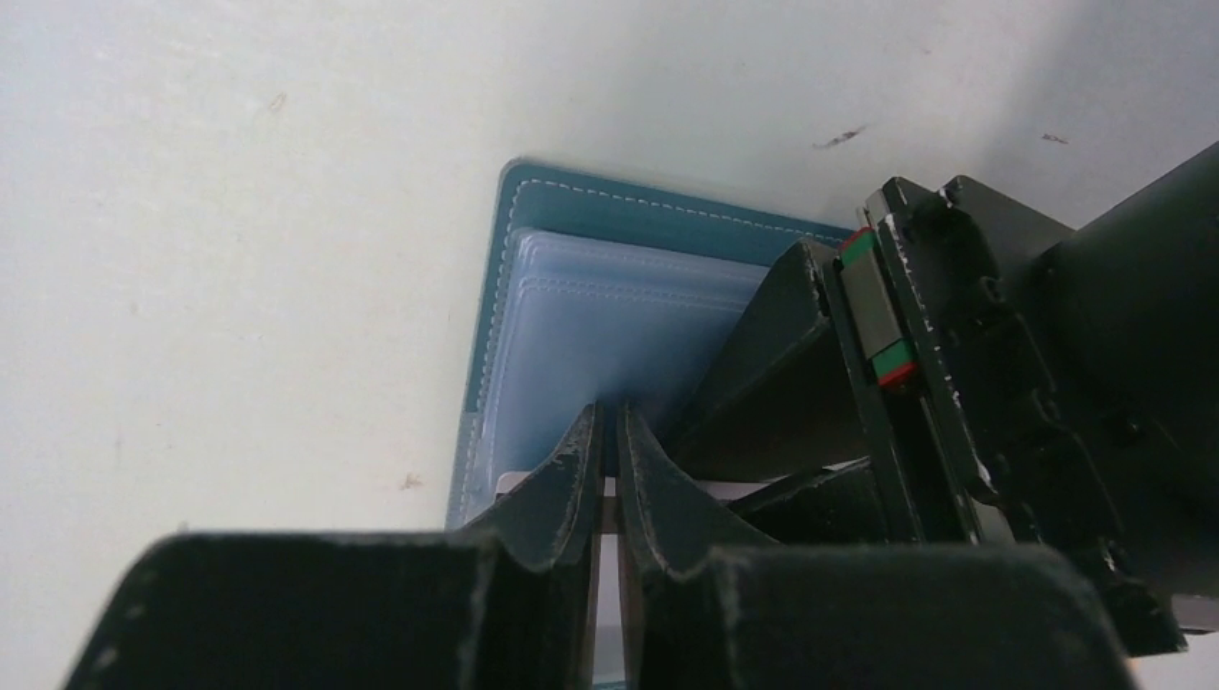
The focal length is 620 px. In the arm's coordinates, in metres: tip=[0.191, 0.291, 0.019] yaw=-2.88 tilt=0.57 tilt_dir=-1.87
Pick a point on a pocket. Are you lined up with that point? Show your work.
Pocket: pixel (634, 318)
Where the gripper would land: (596, 396)
Error right in the image ~ 0.009 m
Error up in the image ~ 0.021 m
Image right, in the arm's axes = (cos(yaw), sin(yaw)) = (cos(-2.88), sin(-2.88)) = (-0.966, -0.259)
Image up, in the arm's axes = (-sin(yaw), cos(yaw)) = (0.259, -0.966)
Move = error right * image right + error up * image up = 0.009 * (-0.966, -0.259) + 0.021 * (0.259, -0.966) = (-0.003, -0.023) m
Goal = tip + move = (0.191, 0.291) + (-0.003, -0.023) = (0.188, 0.268) m
Length of the move = sqrt((-0.003)**2 + (-0.023)**2) = 0.023 m
Lined up (within 0.02 m)? 0.023 >= 0.02, so no
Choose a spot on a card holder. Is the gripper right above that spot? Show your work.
Card holder: pixel (574, 288)
Where the gripper would land: (596, 396)
Error right in the image ~ -0.006 m
Error up in the image ~ 0.031 m
Image right, in the arm's axes = (cos(yaw), sin(yaw)) = (cos(-2.88), sin(-2.88)) = (-0.966, -0.259)
Image up, in the arm's axes = (-sin(yaw), cos(yaw)) = (0.259, -0.966)
Move = error right * image right + error up * image up = -0.006 * (-0.966, -0.259) + 0.031 * (0.259, -0.966) = (0.014, -0.028) m
Goal = tip + move = (0.191, 0.291) + (0.014, -0.028) = (0.205, 0.263) m
Length of the move = sqrt(0.014**2 + (-0.028)**2) = 0.031 m
Lined up (within 0.02 m)? 0.031 >= 0.02, so no
